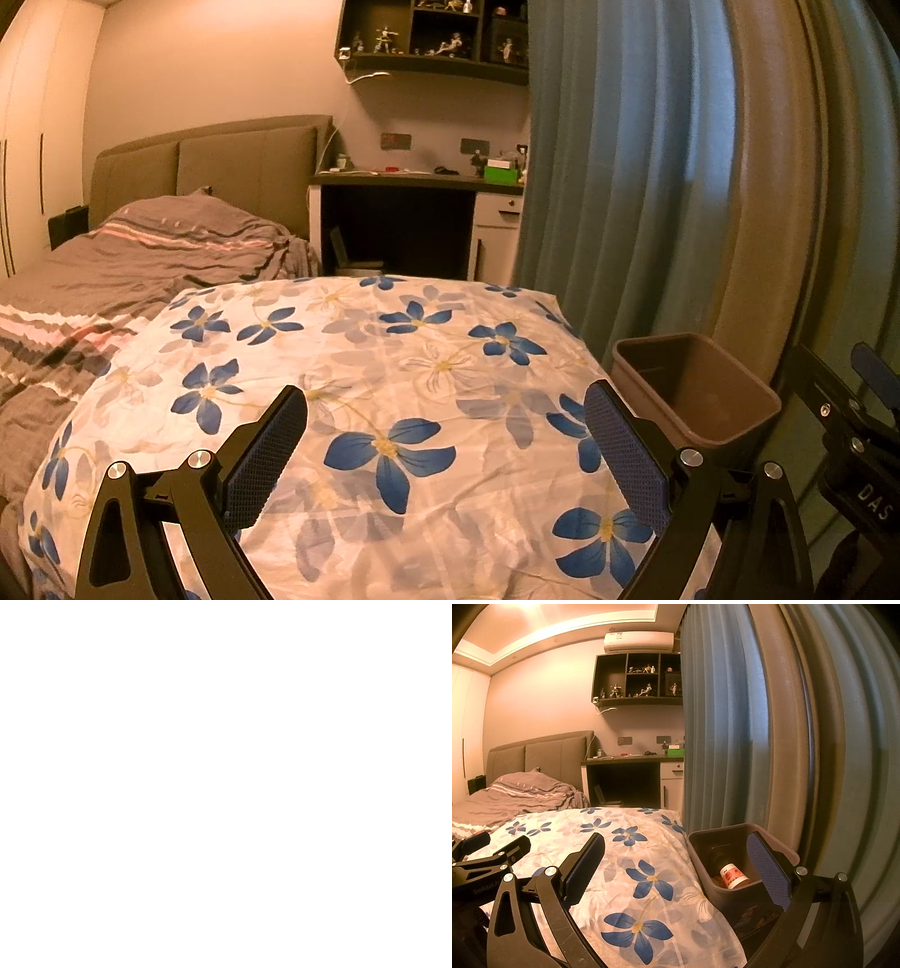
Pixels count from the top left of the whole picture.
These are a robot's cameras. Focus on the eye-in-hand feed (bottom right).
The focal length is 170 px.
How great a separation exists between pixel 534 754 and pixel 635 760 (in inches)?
50.81

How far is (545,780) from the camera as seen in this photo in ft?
4.57

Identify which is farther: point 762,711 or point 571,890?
point 762,711

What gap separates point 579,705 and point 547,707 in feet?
1.53

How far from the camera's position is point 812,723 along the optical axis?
1.065 feet

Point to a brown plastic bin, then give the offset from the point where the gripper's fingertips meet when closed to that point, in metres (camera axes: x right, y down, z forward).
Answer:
[720,839], offset (0.138, 0.122, 0.372)

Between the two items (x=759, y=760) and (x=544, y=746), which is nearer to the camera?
(x=759, y=760)

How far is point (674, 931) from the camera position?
202 mm

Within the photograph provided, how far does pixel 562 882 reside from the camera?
0.205 ft

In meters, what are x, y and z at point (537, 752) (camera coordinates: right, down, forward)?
(-1.589, -0.401, 1.507)

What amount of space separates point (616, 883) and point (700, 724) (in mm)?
1034

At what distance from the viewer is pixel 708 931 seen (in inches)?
8.41

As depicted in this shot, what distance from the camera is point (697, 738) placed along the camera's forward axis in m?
1.14

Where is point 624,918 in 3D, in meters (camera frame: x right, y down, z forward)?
(-0.082, 0.211, 0.212)

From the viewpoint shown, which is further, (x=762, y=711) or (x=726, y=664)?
(x=726, y=664)

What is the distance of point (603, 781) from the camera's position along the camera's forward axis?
5.672 ft

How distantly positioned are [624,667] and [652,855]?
2.02 metres

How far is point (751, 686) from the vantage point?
0.59m
